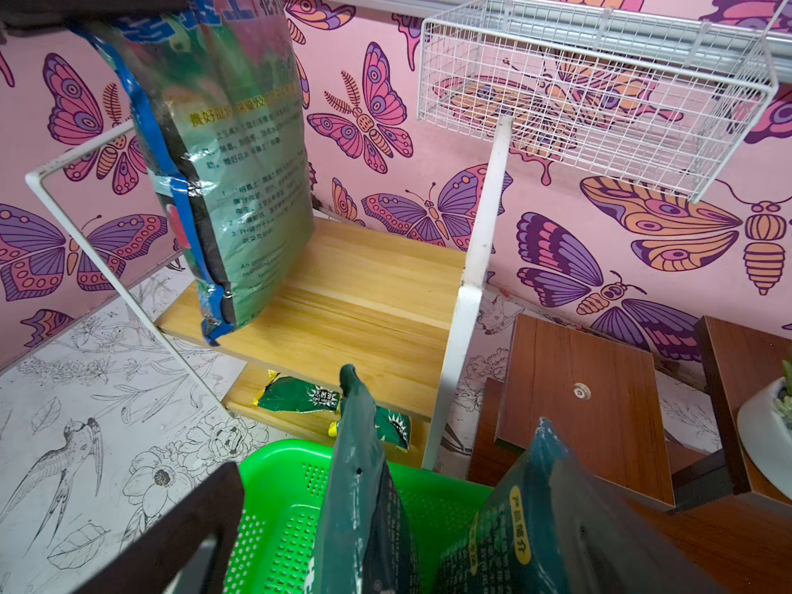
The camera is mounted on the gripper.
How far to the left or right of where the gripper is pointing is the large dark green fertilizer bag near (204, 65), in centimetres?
left 10.2 centimeters
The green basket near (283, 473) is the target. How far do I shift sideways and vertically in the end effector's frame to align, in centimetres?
left 13.1 centimeters, down 24.8 centimeters
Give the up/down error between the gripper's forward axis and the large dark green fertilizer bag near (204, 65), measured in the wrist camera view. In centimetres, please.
up 10.9 centimeters
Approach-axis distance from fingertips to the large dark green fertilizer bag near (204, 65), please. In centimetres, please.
14.0 centimeters
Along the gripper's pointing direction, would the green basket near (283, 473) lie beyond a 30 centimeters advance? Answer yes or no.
no
